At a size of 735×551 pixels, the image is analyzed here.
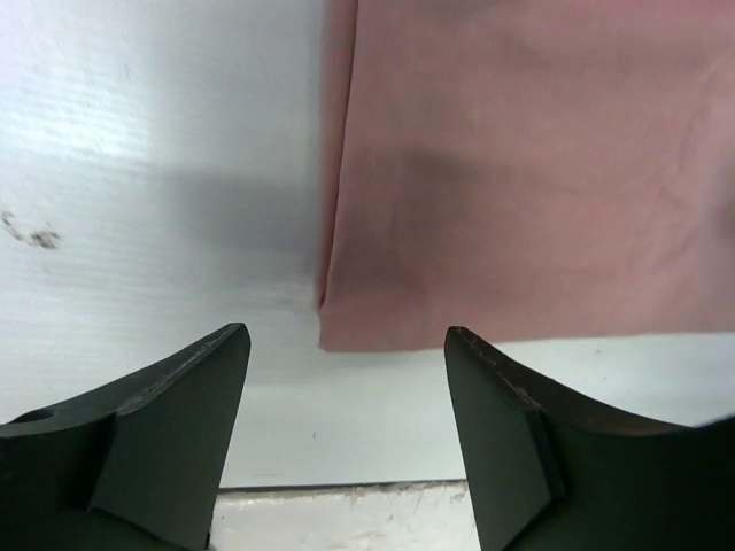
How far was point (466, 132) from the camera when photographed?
0.492ft

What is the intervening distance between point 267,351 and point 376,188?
0.08 m

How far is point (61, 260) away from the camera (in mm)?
147

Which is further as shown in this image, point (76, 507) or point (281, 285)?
point (281, 285)

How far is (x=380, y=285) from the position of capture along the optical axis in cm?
17.9

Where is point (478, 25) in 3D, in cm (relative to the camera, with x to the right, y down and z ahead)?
(3.4, -7.6, 13.1)

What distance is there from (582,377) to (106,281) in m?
0.23

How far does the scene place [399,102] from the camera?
140 millimetres

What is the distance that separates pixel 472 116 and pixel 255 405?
15.0 cm

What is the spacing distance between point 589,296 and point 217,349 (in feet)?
0.55

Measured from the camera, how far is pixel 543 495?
70 millimetres

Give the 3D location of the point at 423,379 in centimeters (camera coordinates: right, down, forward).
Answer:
(2.9, 4.6, 21.6)

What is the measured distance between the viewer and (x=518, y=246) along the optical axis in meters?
0.18

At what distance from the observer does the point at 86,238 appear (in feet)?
0.47

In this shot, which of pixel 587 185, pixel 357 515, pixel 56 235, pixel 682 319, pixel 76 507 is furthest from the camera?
pixel 357 515

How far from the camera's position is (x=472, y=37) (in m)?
0.13

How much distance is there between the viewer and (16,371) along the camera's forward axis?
167mm

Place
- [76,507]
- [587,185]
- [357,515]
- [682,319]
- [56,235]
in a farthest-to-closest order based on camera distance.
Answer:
[357,515] → [682,319] → [587,185] → [56,235] → [76,507]

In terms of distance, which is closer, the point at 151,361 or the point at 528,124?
the point at 528,124

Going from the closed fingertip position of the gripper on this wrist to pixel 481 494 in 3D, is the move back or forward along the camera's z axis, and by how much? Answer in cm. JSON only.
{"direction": "back", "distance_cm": 4.2}

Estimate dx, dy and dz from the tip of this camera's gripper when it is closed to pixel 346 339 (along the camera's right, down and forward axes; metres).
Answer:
(-0.002, 0.007, 0.042)

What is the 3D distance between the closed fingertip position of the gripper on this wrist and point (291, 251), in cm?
3.8

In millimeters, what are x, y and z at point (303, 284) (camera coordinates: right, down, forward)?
(-23, 0, 172)

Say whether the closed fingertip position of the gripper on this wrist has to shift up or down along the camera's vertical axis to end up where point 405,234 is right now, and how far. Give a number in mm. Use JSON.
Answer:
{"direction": "up", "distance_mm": 35}

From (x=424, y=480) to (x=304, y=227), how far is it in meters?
0.18

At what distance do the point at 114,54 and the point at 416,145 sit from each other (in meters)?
0.09
